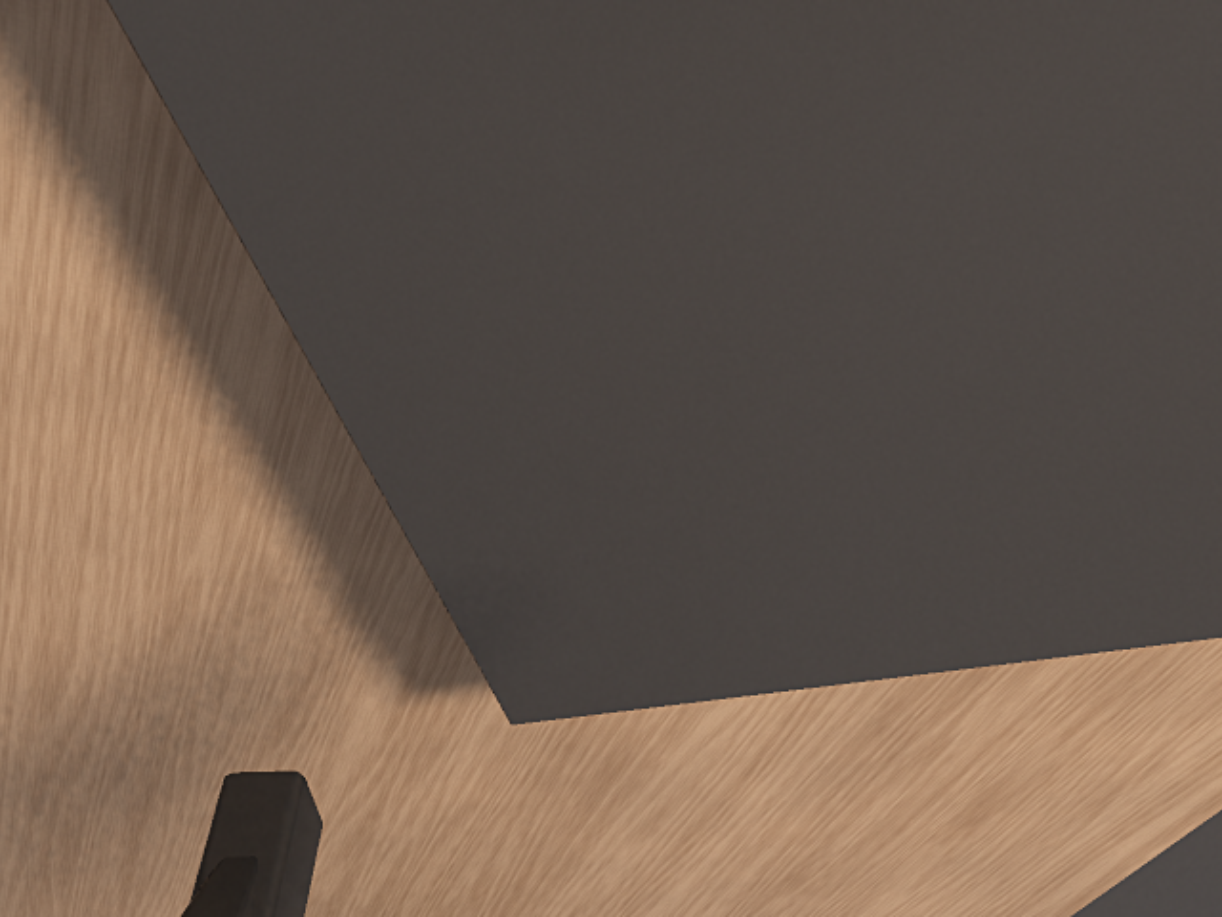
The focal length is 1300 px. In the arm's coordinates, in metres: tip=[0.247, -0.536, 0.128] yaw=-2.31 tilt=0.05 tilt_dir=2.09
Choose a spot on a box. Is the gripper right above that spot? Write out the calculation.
Box: at (821, 312)
Going straight down, the gripper lands at: (773, 223)
Gap right in the image ≈ 0.008 m
Gap up in the image ≈ -0.017 m
Image right, in the arm's axes = (cos(yaw), sin(yaw)) = (cos(-2.31), sin(-2.31)) = (-0.674, -0.739)
Image up, in the arm's axes = (-sin(yaw), cos(yaw)) = (0.739, -0.674)
Move = gap right * image right + gap up * image up = 0.008 * (-0.674, -0.739) + (-0.017) * (0.739, -0.674) = (-0.018, 0.006) m
Goal = tip + move = (0.247, -0.536) + (-0.018, 0.006) = (0.229, -0.530) m
Distance to move = sqrt((-0.018)^2 + 0.006^2) = 0.019 m
Lined up (within 0.02 m)? 0.019 < 0.02, so yes
